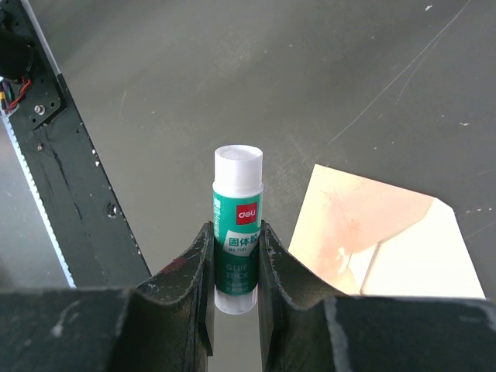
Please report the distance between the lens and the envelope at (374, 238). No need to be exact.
approx. 29 cm
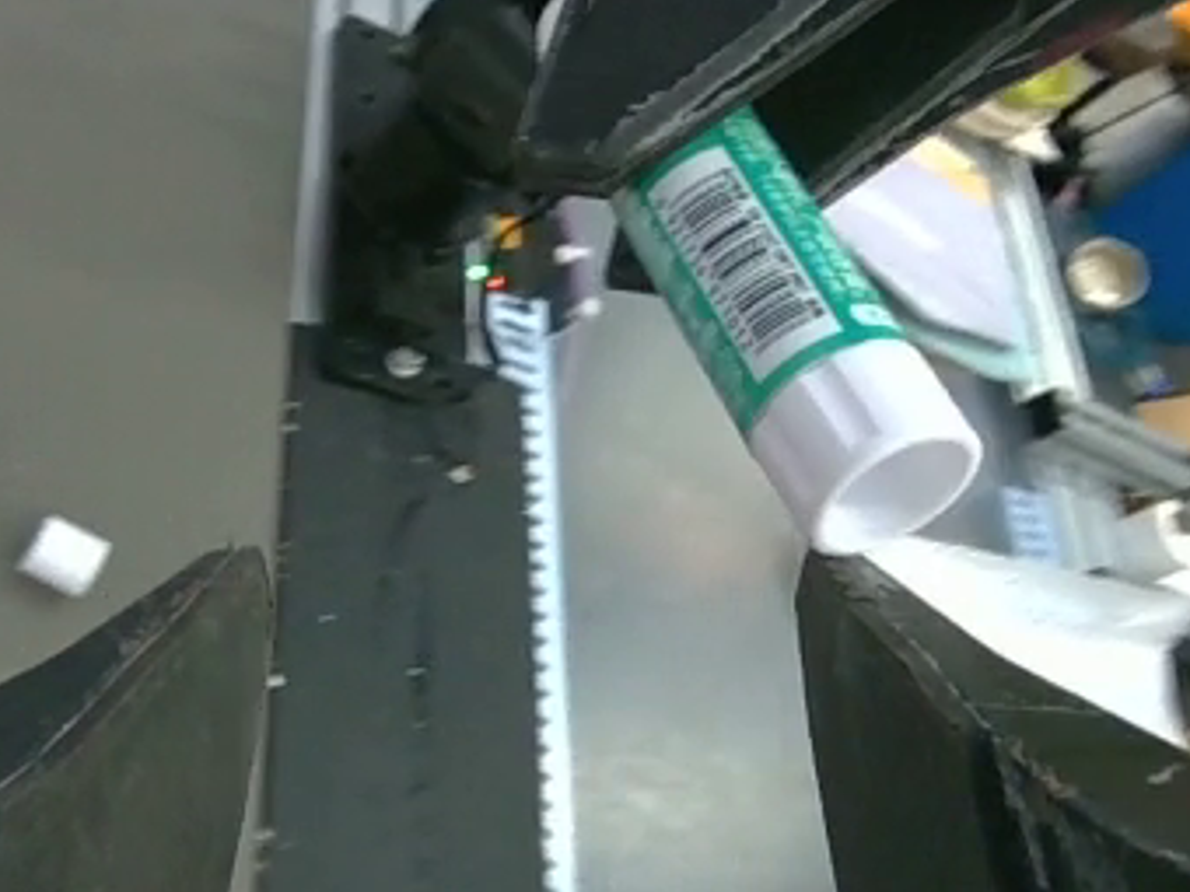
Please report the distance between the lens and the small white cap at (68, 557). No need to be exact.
approx. 44 cm
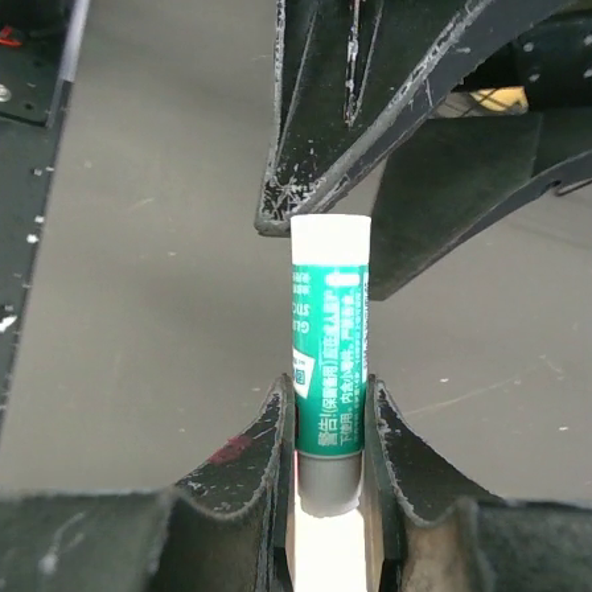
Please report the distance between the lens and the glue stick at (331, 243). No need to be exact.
approx. 12 cm
